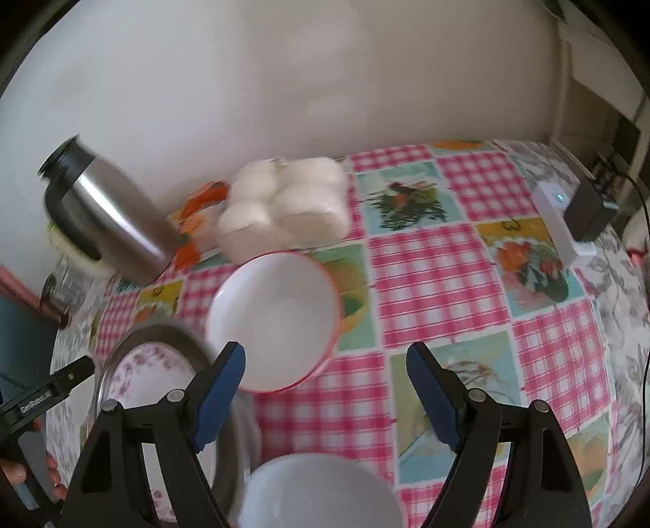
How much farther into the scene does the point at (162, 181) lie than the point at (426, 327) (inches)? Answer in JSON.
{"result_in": 7.6}
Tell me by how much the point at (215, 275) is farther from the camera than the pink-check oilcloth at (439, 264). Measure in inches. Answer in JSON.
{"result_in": 2.8}
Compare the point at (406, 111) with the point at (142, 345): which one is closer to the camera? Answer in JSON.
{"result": "point at (142, 345)"}
